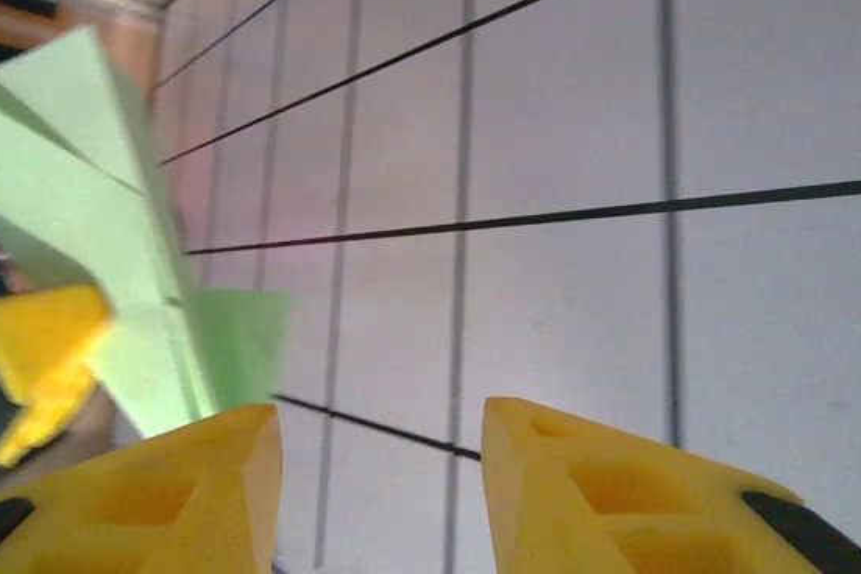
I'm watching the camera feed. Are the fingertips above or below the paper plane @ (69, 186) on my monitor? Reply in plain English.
The fingertips appear below the paper plane @ (69, 186) in the picture.

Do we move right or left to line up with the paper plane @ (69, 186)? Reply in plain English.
The paper plane @ (69, 186) is positioned to the gripper's left.

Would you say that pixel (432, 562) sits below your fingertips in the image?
Yes.

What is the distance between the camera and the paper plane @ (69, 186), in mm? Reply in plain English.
Measured from the camera, the paper plane @ (69, 186) is 205 millimeters away.

